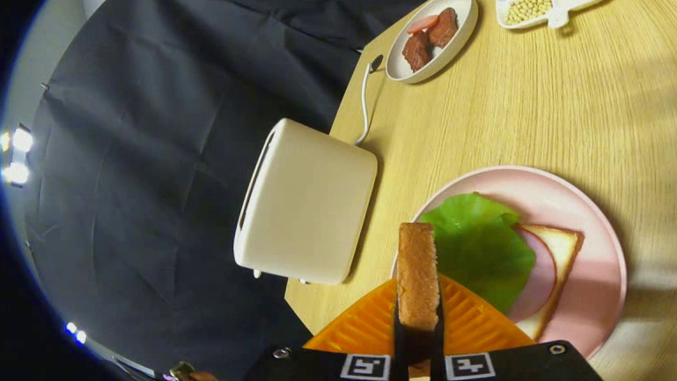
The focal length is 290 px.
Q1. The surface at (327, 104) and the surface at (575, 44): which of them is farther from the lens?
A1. The surface at (327, 104).

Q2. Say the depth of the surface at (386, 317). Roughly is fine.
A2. Approximately 10 centimetres.

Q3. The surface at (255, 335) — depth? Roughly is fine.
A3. Approximately 78 centimetres.

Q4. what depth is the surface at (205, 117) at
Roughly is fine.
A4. Approximately 78 centimetres.

